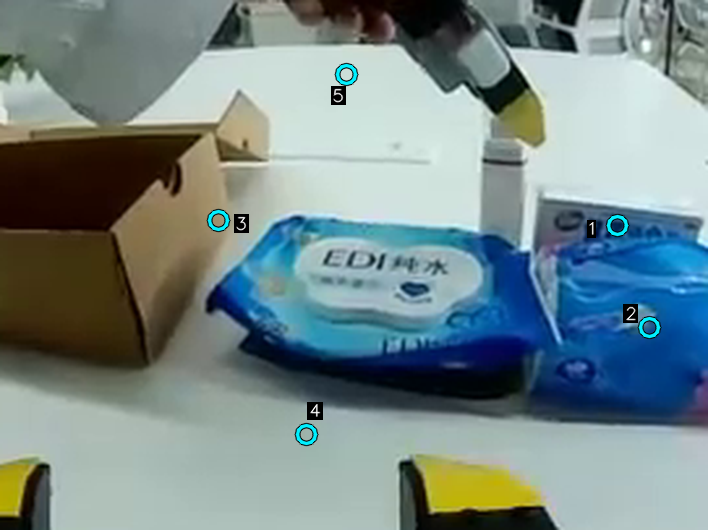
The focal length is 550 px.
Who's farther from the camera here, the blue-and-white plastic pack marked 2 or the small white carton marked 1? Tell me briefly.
The small white carton is more distant.
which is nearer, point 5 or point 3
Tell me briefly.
That would be point 3.
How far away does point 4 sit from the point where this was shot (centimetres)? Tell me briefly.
26.2 centimetres, roughly.
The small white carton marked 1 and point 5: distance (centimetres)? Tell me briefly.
About 64.3 centimetres, straight-line.
